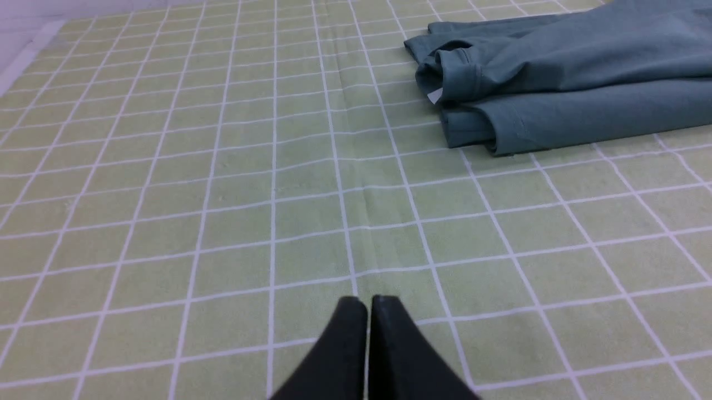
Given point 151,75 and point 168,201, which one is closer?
point 168,201

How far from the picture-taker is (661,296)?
0.27 metres

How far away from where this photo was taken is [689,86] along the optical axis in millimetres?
375

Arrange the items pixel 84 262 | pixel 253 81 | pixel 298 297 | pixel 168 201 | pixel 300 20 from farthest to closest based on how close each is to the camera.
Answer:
pixel 300 20 → pixel 253 81 → pixel 168 201 → pixel 84 262 → pixel 298 297

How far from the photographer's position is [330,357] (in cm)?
8.6

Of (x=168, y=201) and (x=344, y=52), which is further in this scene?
(x=344, y=52)

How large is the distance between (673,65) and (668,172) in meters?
0.10

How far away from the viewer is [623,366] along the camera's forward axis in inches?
9.40

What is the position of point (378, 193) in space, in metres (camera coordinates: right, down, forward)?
(0.014, -0.009, 0.351)

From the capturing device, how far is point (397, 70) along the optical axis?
1.614 feet

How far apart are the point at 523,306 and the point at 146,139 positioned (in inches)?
13.10

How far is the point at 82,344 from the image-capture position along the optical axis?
0.892ft

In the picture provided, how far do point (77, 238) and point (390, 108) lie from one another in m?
0.26

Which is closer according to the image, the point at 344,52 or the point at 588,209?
the point at 588,209

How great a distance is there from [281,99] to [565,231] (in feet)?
0.91

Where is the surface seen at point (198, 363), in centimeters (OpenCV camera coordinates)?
(-8.1, 8.0, 25.8)

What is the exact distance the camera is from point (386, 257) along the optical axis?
0.30 meters

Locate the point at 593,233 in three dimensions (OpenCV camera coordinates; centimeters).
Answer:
(14.3, 1.7, 30.6)

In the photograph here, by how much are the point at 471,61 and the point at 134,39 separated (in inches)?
16.88

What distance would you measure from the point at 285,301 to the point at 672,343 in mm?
199

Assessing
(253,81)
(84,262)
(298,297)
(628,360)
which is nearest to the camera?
(628,360)

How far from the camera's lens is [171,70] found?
53.4cm

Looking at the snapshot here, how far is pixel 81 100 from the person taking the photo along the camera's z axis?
19.50 inches
